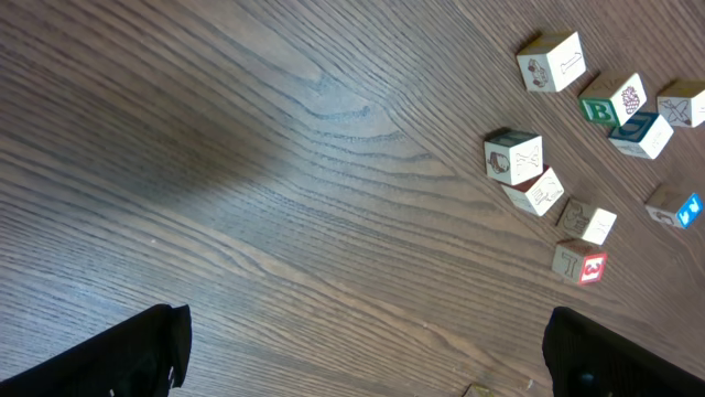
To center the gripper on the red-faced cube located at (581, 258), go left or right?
Pretty sure it's right.
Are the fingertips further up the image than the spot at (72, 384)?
Yes.
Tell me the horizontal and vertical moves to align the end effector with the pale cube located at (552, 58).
Translate 136 millimetres right and 52 millimetres up.
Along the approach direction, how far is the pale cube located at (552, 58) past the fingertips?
190 millimetres forward.
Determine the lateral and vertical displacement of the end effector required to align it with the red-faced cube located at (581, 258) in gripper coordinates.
The gripper should go 210 millimetres right and 120 millimetres down.
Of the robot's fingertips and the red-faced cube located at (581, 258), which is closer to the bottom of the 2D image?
The robot's fingertips are nearer the bottom of the 2D image than the red-faced cube located at (581, 258).
